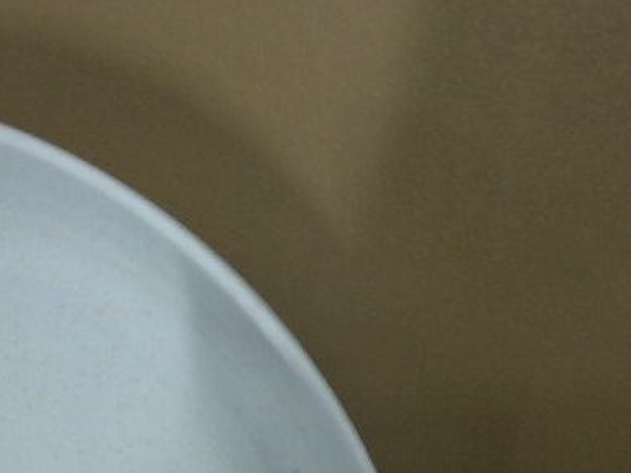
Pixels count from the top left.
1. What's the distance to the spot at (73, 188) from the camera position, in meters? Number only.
0.146
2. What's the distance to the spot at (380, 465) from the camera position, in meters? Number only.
0.158
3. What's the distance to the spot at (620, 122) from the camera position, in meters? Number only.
0.137
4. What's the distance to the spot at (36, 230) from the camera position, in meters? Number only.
0.154
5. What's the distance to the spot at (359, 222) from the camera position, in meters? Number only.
0.152
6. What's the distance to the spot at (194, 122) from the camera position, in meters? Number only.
0.157
